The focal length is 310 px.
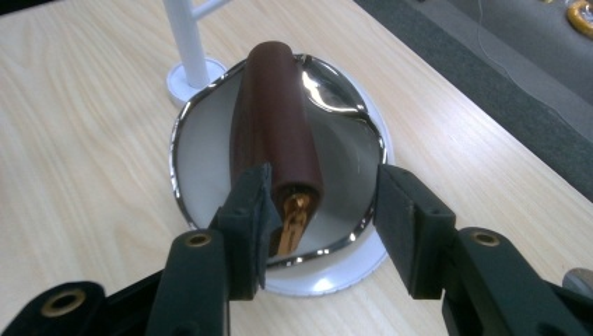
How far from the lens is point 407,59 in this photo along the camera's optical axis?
339 mm

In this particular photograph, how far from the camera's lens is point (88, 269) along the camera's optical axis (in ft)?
0.699

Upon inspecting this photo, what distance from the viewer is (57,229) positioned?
0.224 m

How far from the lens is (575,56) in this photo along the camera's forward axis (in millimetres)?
1396

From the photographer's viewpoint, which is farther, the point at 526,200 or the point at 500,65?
the point at 500,65

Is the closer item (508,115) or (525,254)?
(525,254)

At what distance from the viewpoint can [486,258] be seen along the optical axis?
61 mm

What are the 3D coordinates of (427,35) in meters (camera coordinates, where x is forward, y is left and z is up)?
(1.376, -0.597, 0.601)

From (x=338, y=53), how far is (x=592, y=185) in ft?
4.133

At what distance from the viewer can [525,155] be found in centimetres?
29.2

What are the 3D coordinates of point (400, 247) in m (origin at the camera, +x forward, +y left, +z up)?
(0.083, -0.029, -0.022)

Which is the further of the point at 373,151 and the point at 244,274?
the point at 373,151

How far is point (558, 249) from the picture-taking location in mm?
250

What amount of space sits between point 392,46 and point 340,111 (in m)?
0.222

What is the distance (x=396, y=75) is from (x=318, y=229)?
230 millimetres

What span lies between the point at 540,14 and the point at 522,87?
0.562 m

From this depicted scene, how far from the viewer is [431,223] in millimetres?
71
